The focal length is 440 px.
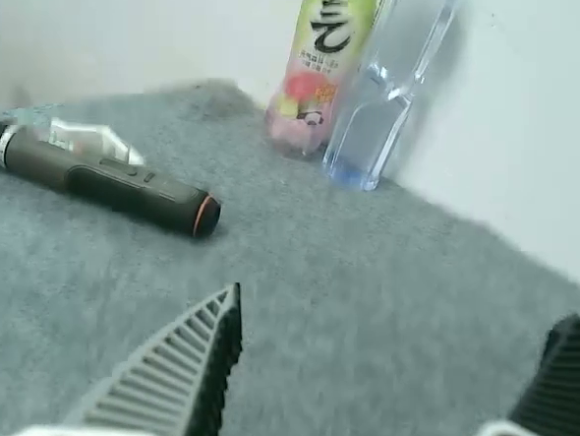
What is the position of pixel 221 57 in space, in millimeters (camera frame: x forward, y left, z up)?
(573, 88, 206)

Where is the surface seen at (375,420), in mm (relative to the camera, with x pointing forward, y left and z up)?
(240, -46, -109)

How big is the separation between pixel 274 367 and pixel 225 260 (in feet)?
0.299

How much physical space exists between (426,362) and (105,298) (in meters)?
0.201

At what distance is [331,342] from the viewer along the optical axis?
27.7 cm

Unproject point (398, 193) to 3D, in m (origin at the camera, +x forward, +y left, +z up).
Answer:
(0.473, -0.115, 0.026)

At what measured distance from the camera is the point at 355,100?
0.426 m

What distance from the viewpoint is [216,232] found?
336 millimetres

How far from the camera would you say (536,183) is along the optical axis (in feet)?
1.374

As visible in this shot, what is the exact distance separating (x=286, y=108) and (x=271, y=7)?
0.154 m

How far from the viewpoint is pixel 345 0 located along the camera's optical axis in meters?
0.378

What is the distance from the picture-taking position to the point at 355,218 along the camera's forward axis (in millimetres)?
408

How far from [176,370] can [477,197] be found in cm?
42.2

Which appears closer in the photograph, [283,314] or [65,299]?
[65,299]

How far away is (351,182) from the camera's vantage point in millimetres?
456

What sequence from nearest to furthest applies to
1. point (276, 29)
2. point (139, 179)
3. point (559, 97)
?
point (139, 179)
point (559, 97)
point (276, 29)

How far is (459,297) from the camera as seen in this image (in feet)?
1.147

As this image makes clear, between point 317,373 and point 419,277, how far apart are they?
143 millimetres

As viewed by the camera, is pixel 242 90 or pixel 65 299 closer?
pixel 65 299

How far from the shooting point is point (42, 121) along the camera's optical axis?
40.3 cm

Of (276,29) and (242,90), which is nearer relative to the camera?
(276,29)

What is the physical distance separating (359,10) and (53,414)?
0.362 m

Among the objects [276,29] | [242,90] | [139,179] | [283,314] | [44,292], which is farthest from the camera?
[242,90]
